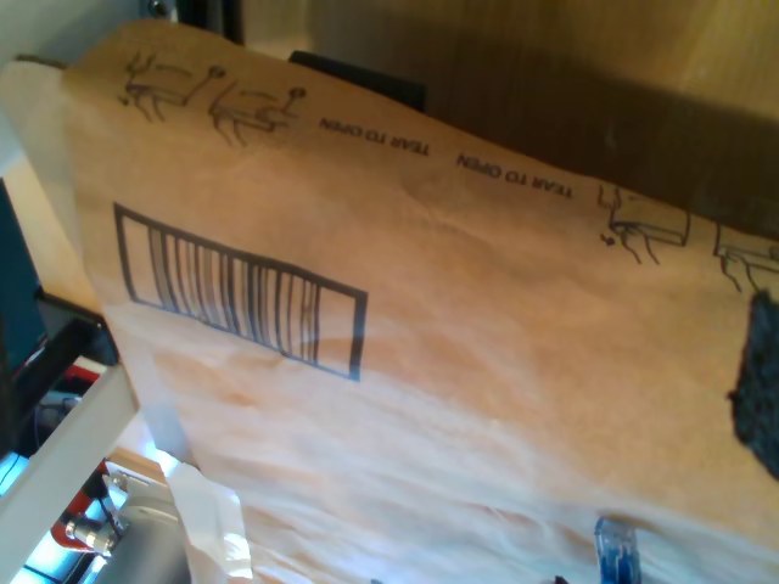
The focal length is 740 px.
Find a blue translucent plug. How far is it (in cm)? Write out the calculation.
Location: (615, 551)
Endpoints: (596, 553), (637, 547)
Span in pixels = sqrt((637 - 596)**2 + (553 - 547)**2) = 41 px
Actual span ~ 1.3 cm
Depth = focal length * actual span / span in pixels = 740 * 1.3 / 41 = 23.5 cm
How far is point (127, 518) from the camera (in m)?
0.640
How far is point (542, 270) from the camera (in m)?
0.165
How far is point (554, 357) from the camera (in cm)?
17.4
